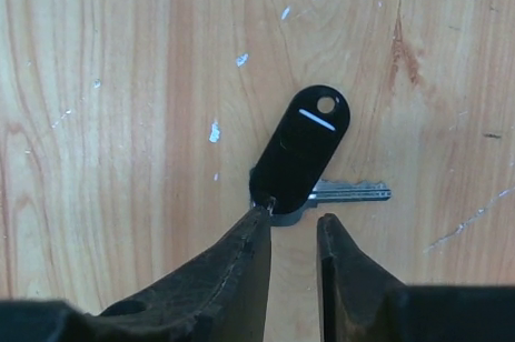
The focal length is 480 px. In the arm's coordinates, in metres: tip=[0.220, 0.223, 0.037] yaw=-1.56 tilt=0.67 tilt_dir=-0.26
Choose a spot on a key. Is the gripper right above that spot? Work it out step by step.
Key: at (330, 192)
Where the gripper would land: (283, 201)
Offset right in the image ≈ 0.018 m
Offset up in the image ≈ 0.001 m
Image right, in the arm's axes = (cos(yaw), sin(yaw)) = (cos(-1.56), sin(-1.56)) = (0.011, -1.000)
Image up, in the arm's axes = (-sin(yaw), cos(yaw)) = (1.000, 0.011)
Move = offset right · image right + offset up · image up = 0.018 · (0.011, -1.000) + 0.001 · (1.000, 0.011) = (0.001, -0.018) m
Goal = tip + move = (0.220, 0.223) + (0.001, -0.018) = (0.221, 0.205) m
Distance to move = √(0.001² + (-0.018)²) = 0.018 m
Lined up (within 0.02 m)? 0.018 < 0.02, so yes
